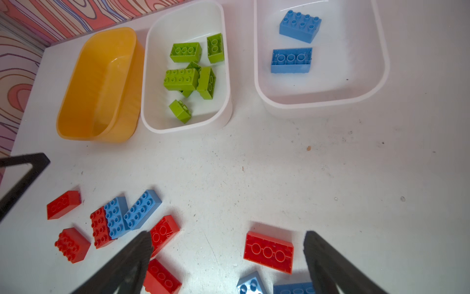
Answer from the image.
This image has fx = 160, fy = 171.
Is the tool center point of the end effector to the right of the red lego at (276, 250)? Return a boolean.
False
Of the two objects the lime green brick at (186, 52) and the light blue brick at (149, 201), which is at the smaller distance from the gripper's fingertips?
The light blue brick
Against the red lego at (276, 250), is the light blue brick at (149, 201) down or up in the picture?
Up
Along the gripper's pointing axis, does a displacement of 20 centimeters leave the fingertips short of the plane level with the red lego at (276, 250)? Return a boolean.
False
